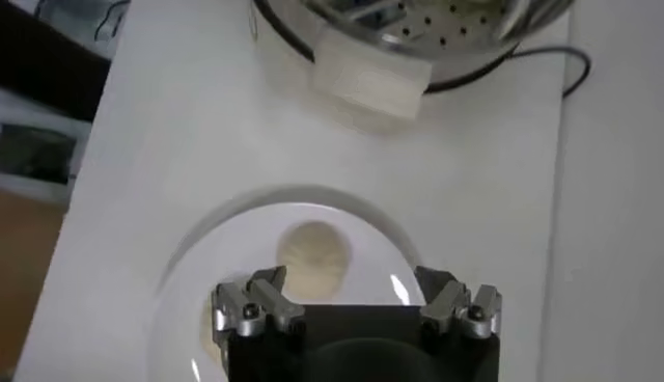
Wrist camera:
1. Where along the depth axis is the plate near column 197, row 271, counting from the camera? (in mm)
361
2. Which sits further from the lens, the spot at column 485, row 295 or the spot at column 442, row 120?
spot at column 442, row 120
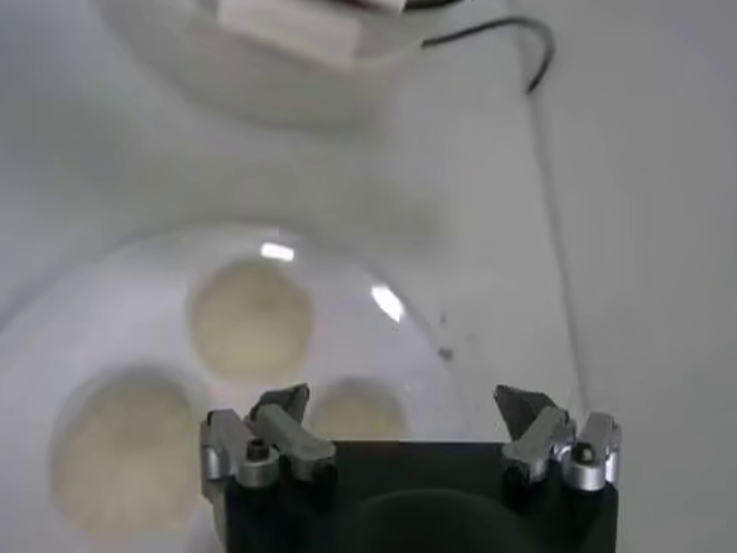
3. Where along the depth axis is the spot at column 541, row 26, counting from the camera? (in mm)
496
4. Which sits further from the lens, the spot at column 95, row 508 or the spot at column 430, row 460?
spot at column 95, row 508
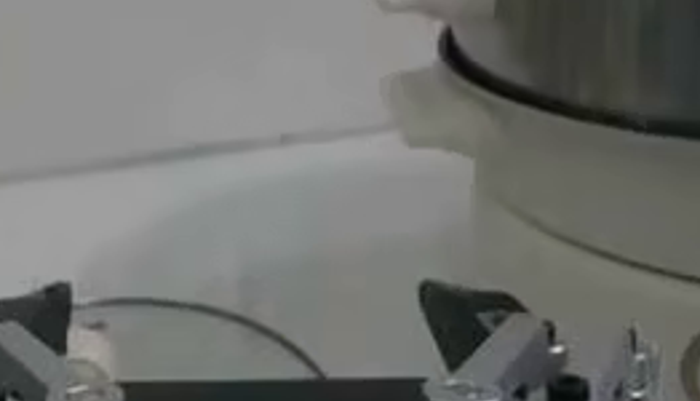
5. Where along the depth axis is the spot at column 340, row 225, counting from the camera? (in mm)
596
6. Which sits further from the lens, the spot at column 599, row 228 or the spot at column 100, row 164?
spot at column 100, row 164
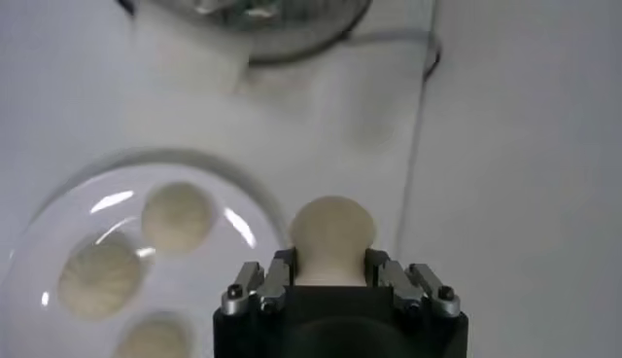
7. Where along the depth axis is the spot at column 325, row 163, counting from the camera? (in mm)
517
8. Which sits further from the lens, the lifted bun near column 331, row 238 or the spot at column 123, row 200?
spot at column 123, row 200
